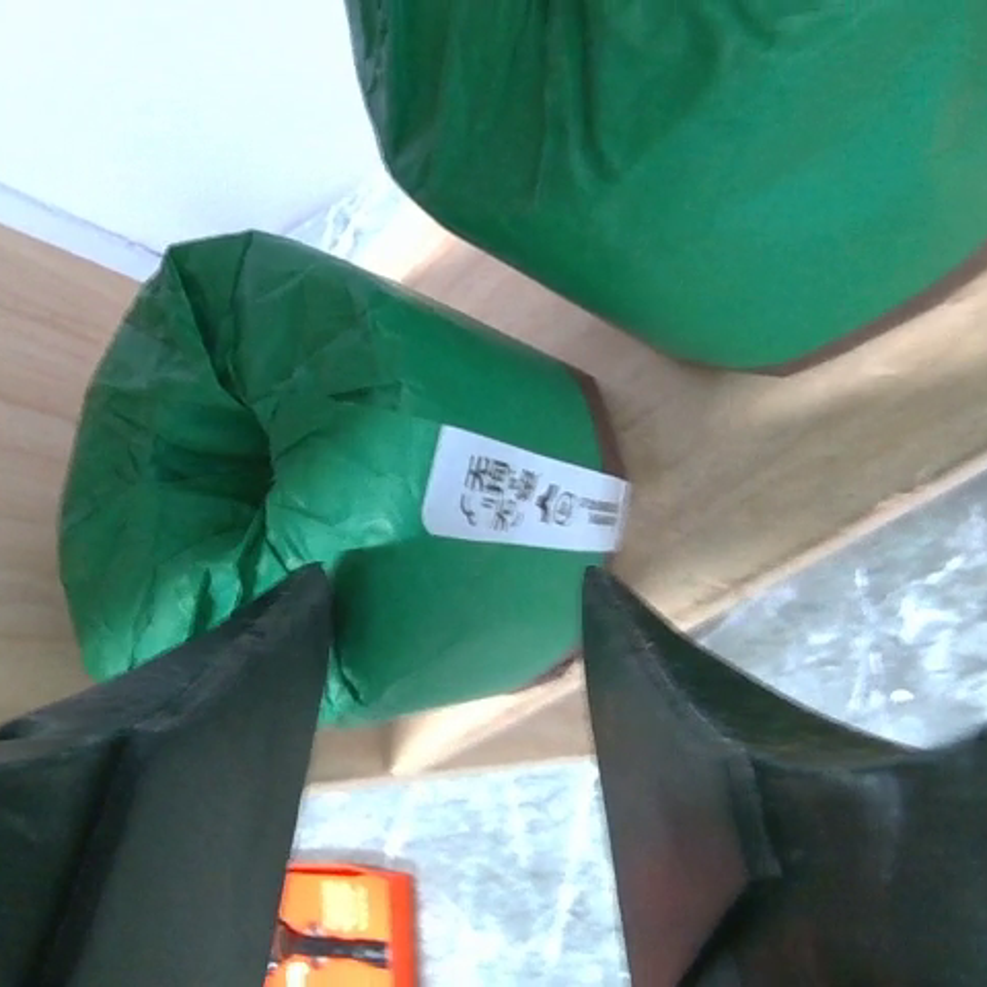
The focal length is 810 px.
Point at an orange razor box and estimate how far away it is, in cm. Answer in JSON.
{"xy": [346, 930], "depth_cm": 53.7}
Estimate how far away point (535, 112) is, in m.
0.127
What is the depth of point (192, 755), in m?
0.083
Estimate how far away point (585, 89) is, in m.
0.121
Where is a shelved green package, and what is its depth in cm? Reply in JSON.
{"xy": [282, 399], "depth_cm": 15.6}
